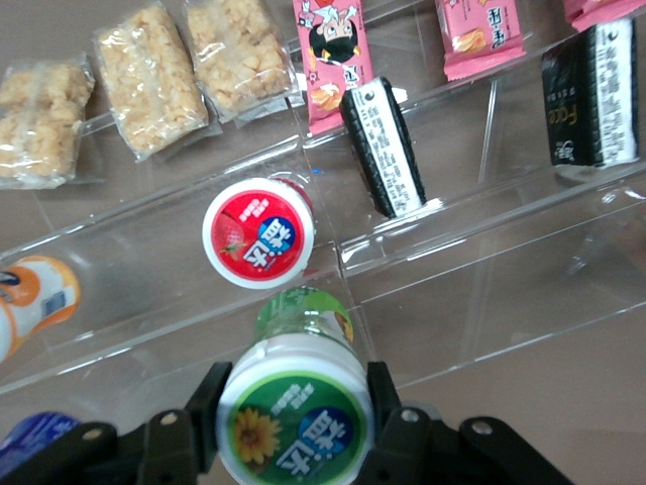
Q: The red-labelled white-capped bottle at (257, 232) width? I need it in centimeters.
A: roughly 5.4 cm
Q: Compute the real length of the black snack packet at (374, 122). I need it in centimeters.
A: roughly 7.2 cm
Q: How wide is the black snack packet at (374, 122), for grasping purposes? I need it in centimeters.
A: roughly 2.9 cm
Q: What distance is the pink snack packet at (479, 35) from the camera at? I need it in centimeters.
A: roughly 27.0 cm
